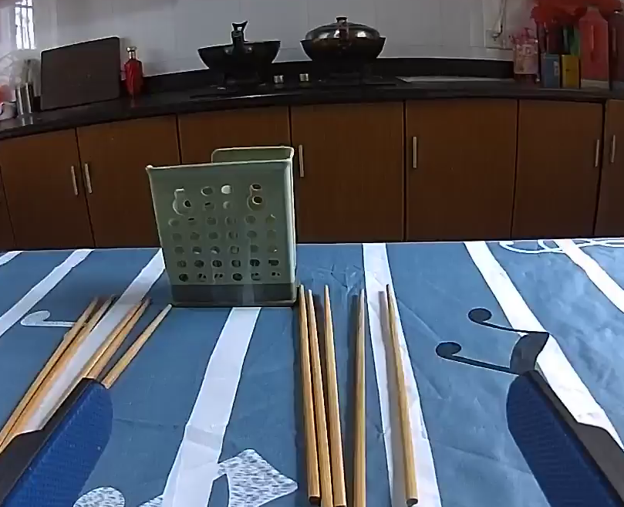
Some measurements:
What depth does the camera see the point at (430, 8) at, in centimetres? 183.5 centimetres.
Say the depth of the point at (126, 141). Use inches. 58.4 inches.
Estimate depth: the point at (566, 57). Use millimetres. 1693 millimetres.
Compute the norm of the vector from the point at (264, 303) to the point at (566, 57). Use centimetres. 188.9 centimetres.
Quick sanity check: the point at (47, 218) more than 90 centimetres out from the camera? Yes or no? Yes.
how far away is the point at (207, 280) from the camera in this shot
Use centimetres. 44.7 centimetres.
